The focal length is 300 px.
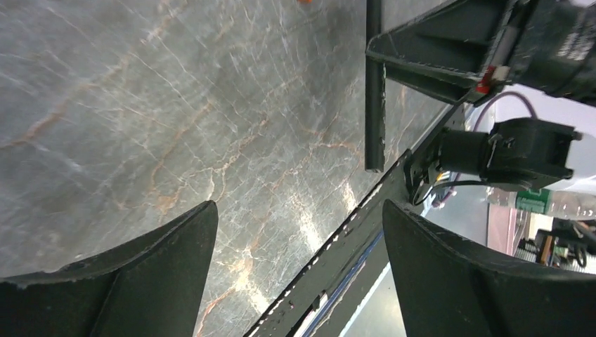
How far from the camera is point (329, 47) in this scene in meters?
0.26

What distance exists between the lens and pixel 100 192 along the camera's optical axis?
0.16 m

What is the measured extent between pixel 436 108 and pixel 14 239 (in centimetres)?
46.0

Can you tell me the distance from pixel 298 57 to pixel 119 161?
0.15m

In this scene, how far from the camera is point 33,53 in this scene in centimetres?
13.0

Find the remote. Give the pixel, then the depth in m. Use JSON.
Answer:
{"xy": [374, 84], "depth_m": 0.221}

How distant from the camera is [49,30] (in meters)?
0.13

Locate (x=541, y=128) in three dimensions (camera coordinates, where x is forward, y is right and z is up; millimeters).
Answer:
(349, 277, 48)

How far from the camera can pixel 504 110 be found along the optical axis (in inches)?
24.85

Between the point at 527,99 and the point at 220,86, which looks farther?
the point at 527,99

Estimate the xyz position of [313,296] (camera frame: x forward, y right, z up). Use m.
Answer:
(0.302, 0.010, -0.127)

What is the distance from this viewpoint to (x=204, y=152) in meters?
0.19

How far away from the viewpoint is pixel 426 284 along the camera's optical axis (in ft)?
0.31

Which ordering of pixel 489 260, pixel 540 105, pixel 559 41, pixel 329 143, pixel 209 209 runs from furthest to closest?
pixel 540 105
pixel 329 143
pixel 559 41
pixel 209 209
pixel 489 260

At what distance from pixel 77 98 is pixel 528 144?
1.390 feet

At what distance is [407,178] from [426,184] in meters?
0.05

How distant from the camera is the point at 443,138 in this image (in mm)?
437

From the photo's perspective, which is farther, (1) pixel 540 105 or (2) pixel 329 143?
(1) pixel 540 105
